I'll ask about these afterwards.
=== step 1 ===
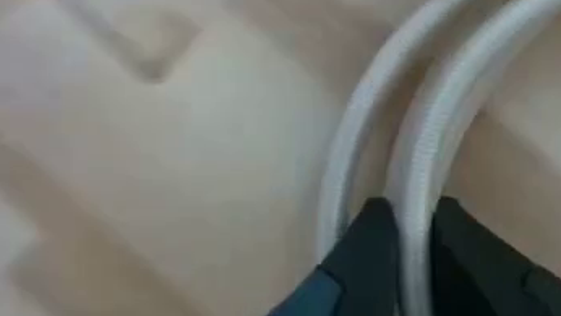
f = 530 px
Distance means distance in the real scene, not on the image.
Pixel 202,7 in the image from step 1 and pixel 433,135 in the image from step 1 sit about 0.06m from each other.
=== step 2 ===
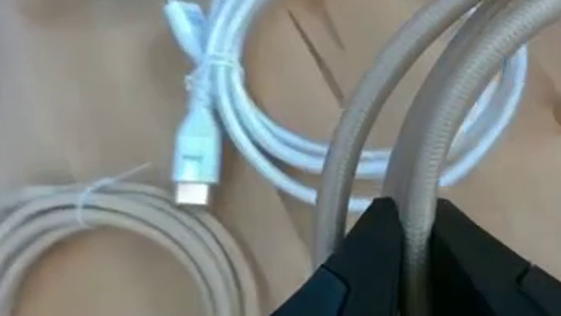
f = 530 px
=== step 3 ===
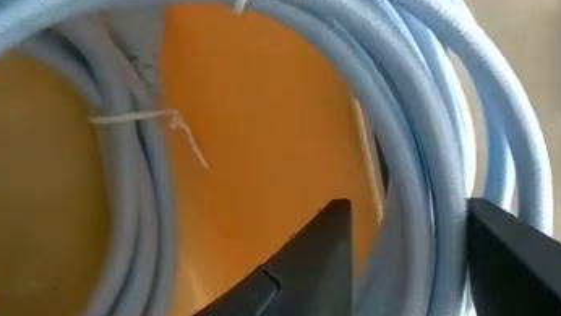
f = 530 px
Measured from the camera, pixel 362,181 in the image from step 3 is 0.13m away.
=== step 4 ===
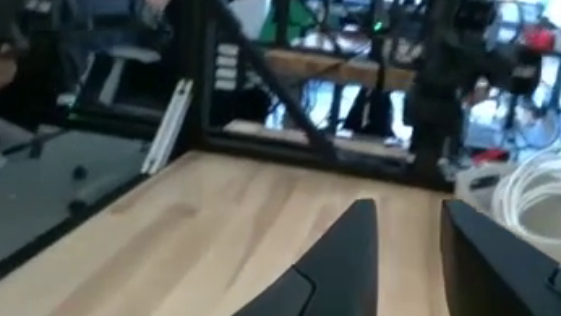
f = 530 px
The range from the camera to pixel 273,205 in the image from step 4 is 0.68m.
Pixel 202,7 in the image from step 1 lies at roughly 0.12m from the camera.
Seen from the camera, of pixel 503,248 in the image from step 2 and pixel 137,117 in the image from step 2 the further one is pixel 137,117 in the image from step 2.
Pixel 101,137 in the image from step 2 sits 0.28m from the camera.
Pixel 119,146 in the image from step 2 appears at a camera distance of 0.27m.
